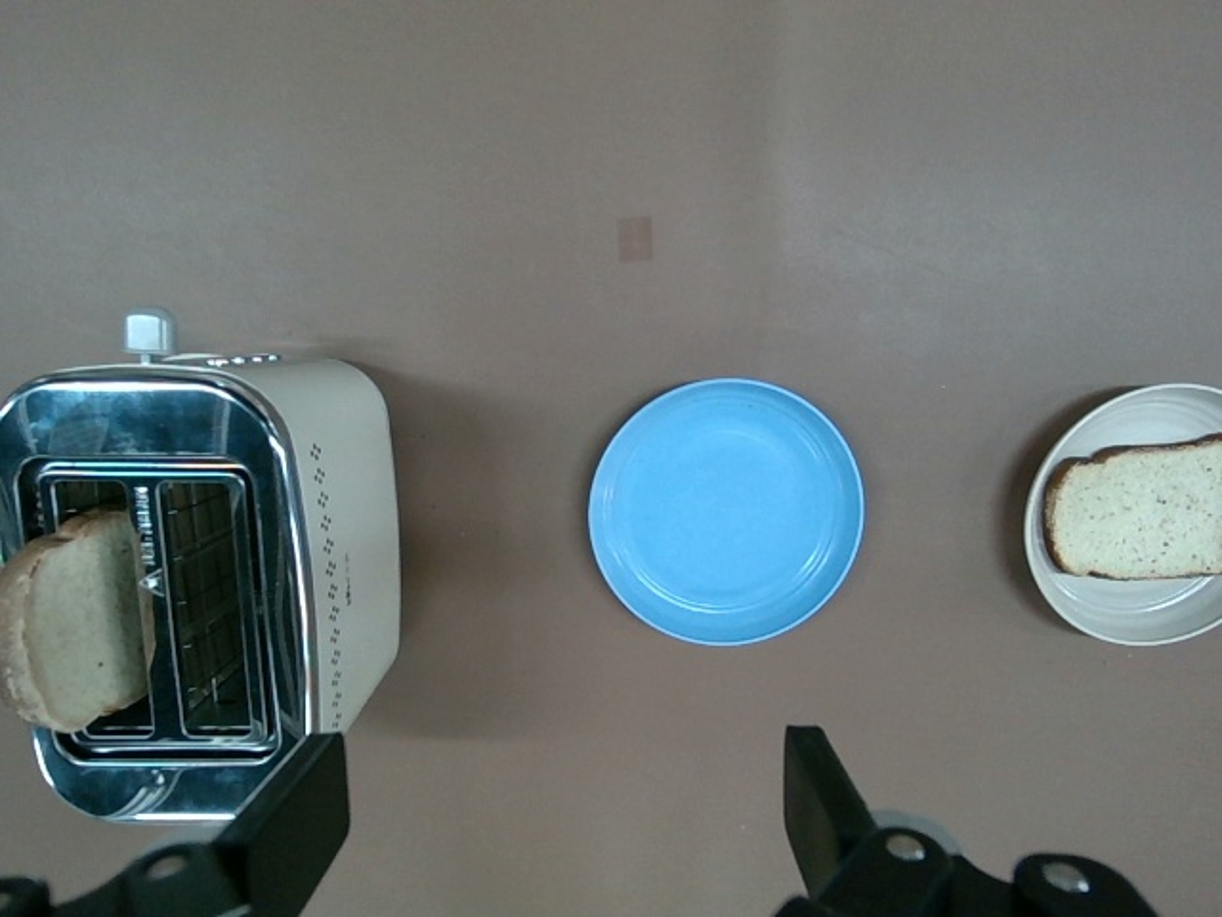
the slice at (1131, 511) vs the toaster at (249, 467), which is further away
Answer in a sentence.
Between the slice at (1131, 511) and the toaster at (249, 467), the one lying at greater depth is the slice.
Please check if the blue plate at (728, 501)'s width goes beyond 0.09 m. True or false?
True.
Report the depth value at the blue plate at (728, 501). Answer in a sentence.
From where the picture was taken, the blue plate at (728, 501) is about 54.9 cm away.
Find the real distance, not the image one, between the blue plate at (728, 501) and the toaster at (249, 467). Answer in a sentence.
The distance separating the blue plate at (728, 501) and the toaster at (249, 467) is roughly 32.4 cm.
